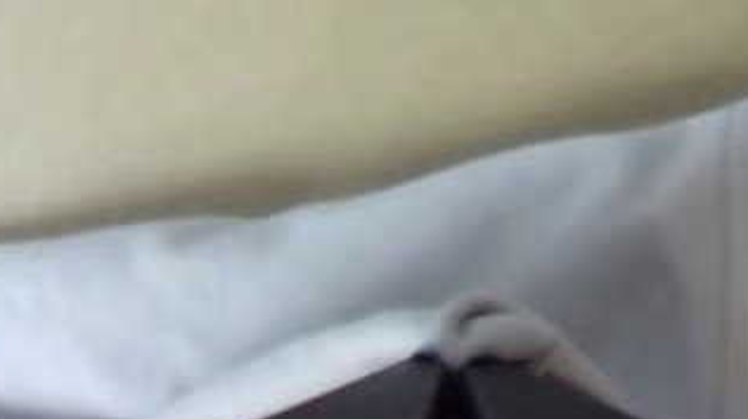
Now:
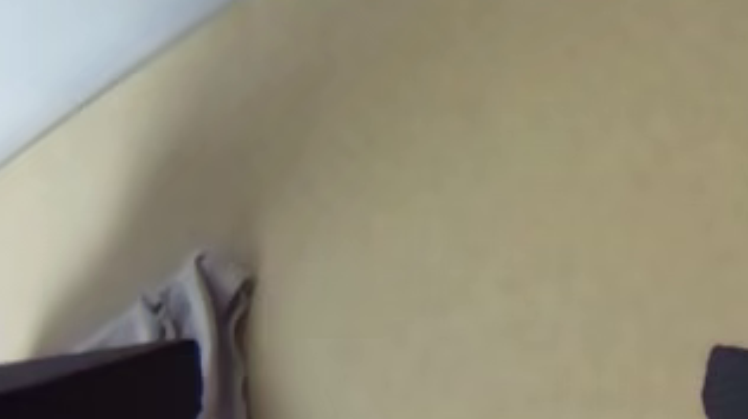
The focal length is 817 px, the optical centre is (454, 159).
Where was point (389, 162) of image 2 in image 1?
[123, 219]
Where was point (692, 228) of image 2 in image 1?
out of view
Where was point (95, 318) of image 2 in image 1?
out of view
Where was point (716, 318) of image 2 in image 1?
out of view
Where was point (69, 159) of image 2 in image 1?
out of view
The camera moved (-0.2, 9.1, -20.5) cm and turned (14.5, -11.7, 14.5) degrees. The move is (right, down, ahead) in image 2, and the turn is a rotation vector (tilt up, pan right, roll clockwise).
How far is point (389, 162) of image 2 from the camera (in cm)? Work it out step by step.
Match in image 1: (123, 219)
Lens distortion: too large to triangulate
Estimated depth ~ 42.9 cm
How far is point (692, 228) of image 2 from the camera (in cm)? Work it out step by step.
Match in image 1: out of view, so can't triangulate
Estimated depth ~ 32.8 cm
